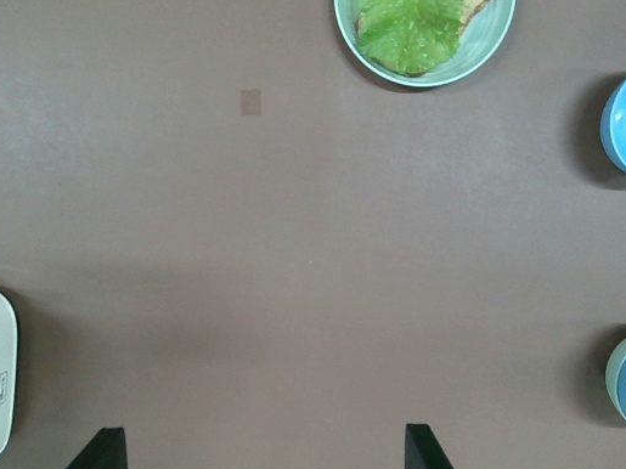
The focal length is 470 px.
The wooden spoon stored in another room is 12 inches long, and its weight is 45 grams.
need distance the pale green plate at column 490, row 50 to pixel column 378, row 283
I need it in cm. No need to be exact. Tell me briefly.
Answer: Around 29 cm.
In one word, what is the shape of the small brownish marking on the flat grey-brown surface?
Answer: Square
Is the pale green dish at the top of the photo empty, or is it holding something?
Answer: Holding something
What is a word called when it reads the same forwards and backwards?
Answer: Such a word is called a palindrome.
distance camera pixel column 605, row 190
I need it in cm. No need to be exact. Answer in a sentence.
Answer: I'd say 57 cm.
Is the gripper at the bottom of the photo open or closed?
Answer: Open
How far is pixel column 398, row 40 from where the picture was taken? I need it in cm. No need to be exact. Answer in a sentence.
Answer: It's roughly 52 cm from the lens.
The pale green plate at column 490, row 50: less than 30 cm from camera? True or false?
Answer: false
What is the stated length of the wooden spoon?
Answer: 12 inches
